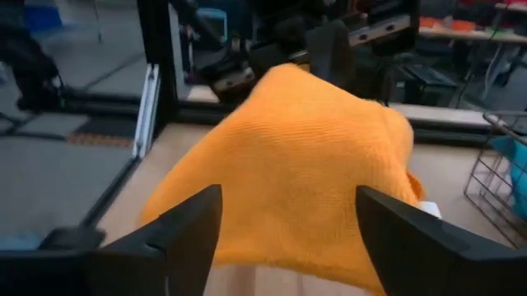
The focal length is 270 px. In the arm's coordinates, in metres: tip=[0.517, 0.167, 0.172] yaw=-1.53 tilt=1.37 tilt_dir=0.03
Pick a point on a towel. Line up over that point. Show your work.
Towel: at (287, 156)
Where the gripper would land: (287, 224)
Error right in the image ≈ -0.001 m
Error up in the image ≈ 0.017 m
Image right, in the arm's axes = (cos(yaw), sin(yaw)) = (cos(-1.53), sin(-1.53)) = (0.041, -0.999)
Image up, in the arm's axes = (-sin(yaw), cos(yaw)) = (0.999, 0.041)
Move = error right × image right + error up × image up = -0.001 × (0.041, -0.999) + 0.017 × (0.999, 0.041) = (0.017, 0.002) m
Goal = tip + move = (0.517, 0.167) + (0.017, 0.002) = (0.534, 0.169) m
Distance to move = √(0.017² + 0.002²) = 0.017 m
Lined up before moving (within 0.02 m)? 0.017 < 0.02, so yes
